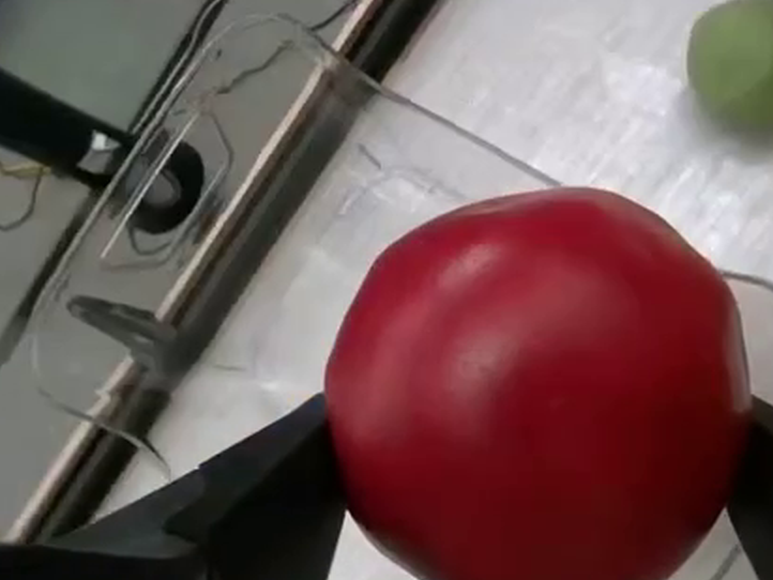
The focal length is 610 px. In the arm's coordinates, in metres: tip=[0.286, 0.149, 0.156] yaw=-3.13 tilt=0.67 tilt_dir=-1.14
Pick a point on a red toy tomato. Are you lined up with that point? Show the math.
Red toy tomato: at (539, 396)
Where the gripper would land if lowered straight down: (533, 423)
Error right in the picture: about 0.009 m
Error up in the picture: about 0.000 m
Picture right, in the arm's axes = (cos(yaw), sin(yaw)) = (cos(-3.13), sin(-3.13)) = (-1.000, -0.012)
Picture up, in the arm's axes = (-sin(yaw), cos(yaw)) = (0.012, -1.000)
Move = error right * picture right + error up * picture up = 0.009 * (-1.000, -0.012) + 0.000 * (0.012, -1.000) = (-0.009, 0.000) m
Goal = tip + move = (0.286, 0.149) + (-0.009, 0.000) = (0.277, 0.149) m
Length of the move = sqrt((-0.009)^2 + 0.000^2) = 0.009 m
Lined up (within 0.02 m)? 0.009 < 0.02, so yes
